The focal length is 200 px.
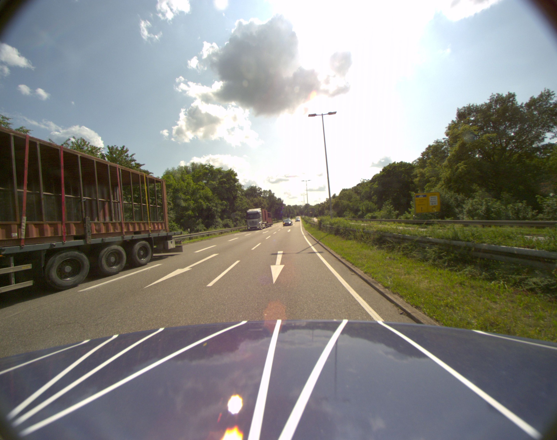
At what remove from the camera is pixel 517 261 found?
3315 millimetres

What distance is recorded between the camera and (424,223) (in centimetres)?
2035

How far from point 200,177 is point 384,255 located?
4352 centimetres

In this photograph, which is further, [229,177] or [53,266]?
[229,177]

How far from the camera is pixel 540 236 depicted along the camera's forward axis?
1084cm

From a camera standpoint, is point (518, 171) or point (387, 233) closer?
point (387, 233)

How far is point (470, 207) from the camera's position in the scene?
1859 centimetres

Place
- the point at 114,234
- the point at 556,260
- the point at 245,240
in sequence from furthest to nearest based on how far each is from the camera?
the point at 245,240 > the point at 114,234 > the point at 556,260

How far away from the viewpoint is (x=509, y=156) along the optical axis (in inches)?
1154

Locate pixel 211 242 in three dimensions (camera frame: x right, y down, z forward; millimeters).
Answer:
(-6337, 1872, 18245)

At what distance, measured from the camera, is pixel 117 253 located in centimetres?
670

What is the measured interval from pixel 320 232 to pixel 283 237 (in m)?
3.50

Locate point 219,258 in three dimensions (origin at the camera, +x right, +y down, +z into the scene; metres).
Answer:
(-2.84, 1.72, 9.20)

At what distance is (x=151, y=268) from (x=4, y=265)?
394 centimetres

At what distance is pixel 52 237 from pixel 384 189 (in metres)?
66.0

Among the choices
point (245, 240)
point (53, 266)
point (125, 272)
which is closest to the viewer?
point (53, 266)

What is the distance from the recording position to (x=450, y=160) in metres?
24.9

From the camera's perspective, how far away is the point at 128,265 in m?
7.36

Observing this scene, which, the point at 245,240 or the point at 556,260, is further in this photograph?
the point at 245,240

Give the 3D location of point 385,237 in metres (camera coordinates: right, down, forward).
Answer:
(4.10, 0.59, 7.55)

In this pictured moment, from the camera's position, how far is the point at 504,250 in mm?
3618

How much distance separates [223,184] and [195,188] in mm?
11963

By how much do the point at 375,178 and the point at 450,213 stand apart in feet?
166
